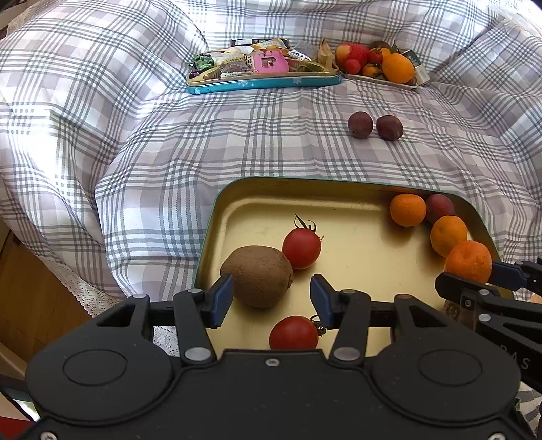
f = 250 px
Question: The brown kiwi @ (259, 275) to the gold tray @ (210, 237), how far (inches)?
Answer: About 2.8 in, straight-line.

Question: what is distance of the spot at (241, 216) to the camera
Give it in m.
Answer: It's about 0.262 m away.

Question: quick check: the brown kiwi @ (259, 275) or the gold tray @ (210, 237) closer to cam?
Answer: the brown kiwi

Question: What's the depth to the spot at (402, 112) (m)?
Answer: 0.375 m, roughly.

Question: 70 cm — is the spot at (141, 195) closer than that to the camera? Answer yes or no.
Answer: yes

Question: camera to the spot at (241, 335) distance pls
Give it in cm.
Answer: Around 19.3 cm.

